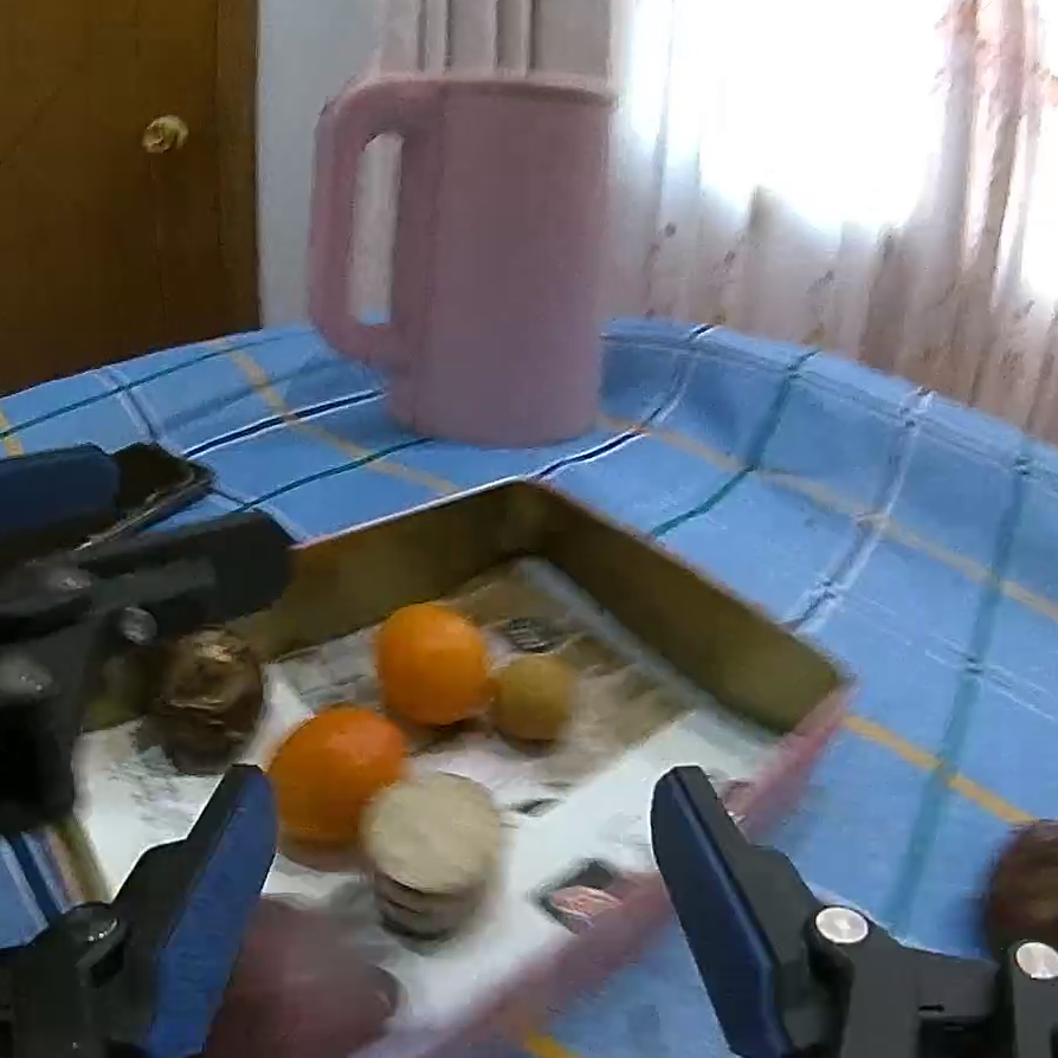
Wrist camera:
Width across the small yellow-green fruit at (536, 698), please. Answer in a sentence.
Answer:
The small yellow-green fruit at (536, 698) is approximately 26 mm in width.
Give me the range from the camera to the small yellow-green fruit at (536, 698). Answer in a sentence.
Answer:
The range from the camera to the small yellow-green fruit at (536, 698) is 215 mm.
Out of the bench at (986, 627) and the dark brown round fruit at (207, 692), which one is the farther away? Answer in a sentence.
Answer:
Looking at the bench at (986, 627) and the dark brown round fruit at (207, 692), the one further back is the bench.
